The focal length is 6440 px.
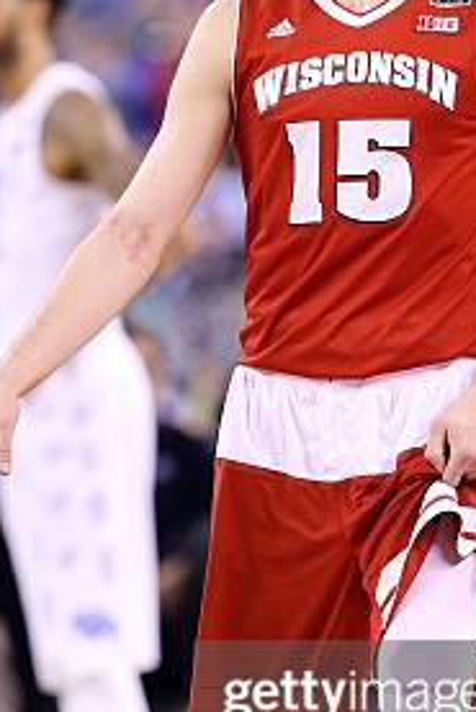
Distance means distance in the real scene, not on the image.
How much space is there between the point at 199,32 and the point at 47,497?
6.64 m

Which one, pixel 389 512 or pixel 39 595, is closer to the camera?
pixel 389 512

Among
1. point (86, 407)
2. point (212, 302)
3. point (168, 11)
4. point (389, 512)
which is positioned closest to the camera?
point (389, 512)

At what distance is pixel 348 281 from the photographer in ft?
29.5

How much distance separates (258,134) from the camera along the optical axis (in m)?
9.19

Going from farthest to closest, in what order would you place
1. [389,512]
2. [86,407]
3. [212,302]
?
1. [212,302]
2. [86,407]
3. [389,512]

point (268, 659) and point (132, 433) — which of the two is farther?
point (132, 433)

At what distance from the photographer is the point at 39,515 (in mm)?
15964

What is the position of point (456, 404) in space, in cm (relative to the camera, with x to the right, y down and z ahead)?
(29, 7, 861)

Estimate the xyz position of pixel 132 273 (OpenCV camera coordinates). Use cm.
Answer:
(-15, -12, 921)

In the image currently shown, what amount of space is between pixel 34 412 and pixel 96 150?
29.8 inches

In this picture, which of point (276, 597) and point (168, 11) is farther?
point (168, 11)

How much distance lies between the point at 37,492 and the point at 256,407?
6864 millimetres

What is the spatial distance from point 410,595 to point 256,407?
1.73 feet

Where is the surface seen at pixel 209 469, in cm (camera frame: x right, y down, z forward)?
(-9, 37, 2100)

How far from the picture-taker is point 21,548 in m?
16.1

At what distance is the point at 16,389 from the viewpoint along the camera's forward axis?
8.91 m

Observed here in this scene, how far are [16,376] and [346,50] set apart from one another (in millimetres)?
658

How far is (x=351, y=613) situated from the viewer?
9.01 metres

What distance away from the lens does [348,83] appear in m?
9.01

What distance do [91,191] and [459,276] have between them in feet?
22.4

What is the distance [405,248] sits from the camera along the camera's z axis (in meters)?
8.97

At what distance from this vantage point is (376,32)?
906 cm
